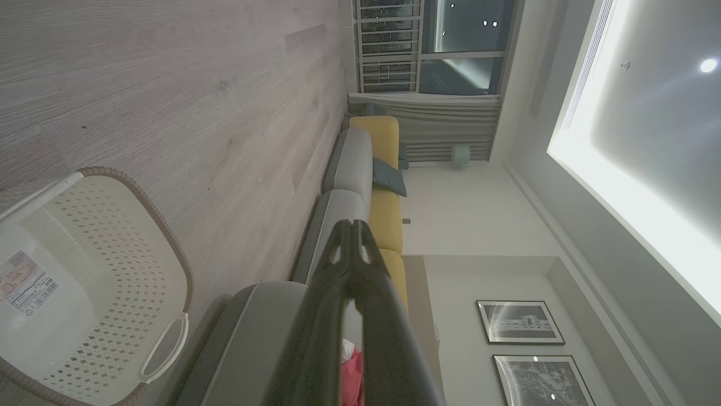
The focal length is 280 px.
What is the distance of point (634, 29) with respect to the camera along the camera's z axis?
2621 mm

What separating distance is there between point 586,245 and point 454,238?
4.824 feet

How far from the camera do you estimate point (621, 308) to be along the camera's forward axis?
7.834ft

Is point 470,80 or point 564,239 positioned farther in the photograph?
point 470,80

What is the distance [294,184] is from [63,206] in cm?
121.4

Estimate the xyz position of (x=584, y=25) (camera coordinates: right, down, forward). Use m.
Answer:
(2.708, -1.996, 3.087)

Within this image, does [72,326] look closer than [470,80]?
Yes

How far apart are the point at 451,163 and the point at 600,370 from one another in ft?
10.423

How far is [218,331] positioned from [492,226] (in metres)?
3.222

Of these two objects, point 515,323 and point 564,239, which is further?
point 564,239

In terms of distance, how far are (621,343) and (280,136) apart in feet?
10.198

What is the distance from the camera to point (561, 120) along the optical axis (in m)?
3.418

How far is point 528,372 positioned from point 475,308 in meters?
0.660

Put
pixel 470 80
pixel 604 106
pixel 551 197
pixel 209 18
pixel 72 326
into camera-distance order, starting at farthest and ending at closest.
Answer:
pixel 470 80, pixel 551 197, pixel 604 106, pixel 209 18, pixel 72 326

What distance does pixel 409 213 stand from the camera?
3.447 m

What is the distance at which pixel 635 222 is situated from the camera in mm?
2391

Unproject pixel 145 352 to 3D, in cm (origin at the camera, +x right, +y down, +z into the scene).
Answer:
(-33.8, 25.5, 42.1)

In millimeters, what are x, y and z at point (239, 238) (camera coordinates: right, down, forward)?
(-417, 158, 963)

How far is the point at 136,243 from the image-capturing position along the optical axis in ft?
1.466

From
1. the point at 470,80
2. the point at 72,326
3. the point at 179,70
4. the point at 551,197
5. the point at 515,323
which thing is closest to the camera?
the point at 72,326

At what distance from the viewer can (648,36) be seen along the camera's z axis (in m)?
2.481

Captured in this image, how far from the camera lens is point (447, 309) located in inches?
107.15

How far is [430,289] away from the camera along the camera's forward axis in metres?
2.902
